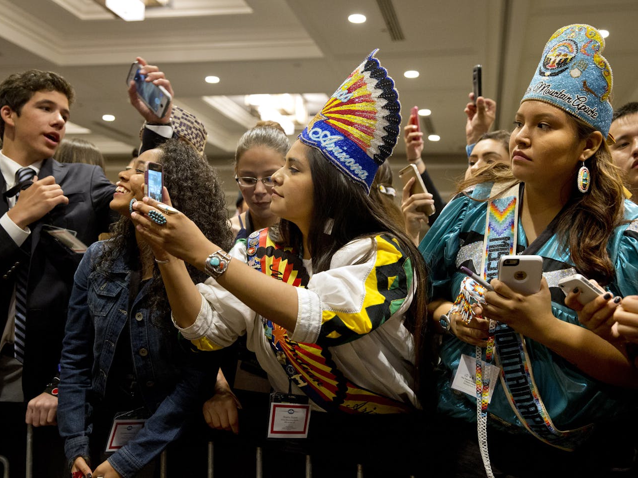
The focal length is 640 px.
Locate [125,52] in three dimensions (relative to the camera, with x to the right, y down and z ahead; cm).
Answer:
(-237, -229, 781)

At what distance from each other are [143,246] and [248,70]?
630 centimetres

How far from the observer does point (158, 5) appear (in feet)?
22.0

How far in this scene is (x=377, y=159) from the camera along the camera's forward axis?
1.81 m

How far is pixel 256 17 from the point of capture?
710 cm

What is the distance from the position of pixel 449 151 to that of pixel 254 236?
1158 centimetres

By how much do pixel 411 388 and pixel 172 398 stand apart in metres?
0.71

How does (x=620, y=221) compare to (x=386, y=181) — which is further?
(x=386, y=181)

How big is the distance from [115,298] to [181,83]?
7153mm

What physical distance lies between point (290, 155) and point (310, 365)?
1.90 ft

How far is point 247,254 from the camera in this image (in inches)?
76.5

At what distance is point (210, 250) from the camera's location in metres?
1.51

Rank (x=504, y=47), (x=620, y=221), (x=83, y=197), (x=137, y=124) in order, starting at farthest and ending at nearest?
1. (x=137, y=124)
2. (x=504, y=47)
3. (x=83, y=197)
4. (x=620, y=221)

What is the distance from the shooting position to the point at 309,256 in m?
1.86

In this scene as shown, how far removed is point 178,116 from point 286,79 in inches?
231

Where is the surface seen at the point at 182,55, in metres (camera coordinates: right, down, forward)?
(-1.65, -2.22, 7.69)

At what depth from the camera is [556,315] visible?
1.54 m

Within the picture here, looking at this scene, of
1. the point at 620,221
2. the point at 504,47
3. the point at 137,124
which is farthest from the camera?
the point at 137,124

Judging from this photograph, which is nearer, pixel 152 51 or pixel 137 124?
pixel 152 51

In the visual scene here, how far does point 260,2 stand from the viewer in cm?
672

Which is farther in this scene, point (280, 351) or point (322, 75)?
point (322, 75)

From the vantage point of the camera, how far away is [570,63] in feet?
5.35

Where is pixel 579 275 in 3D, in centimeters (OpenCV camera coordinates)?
(54, 8, 132)
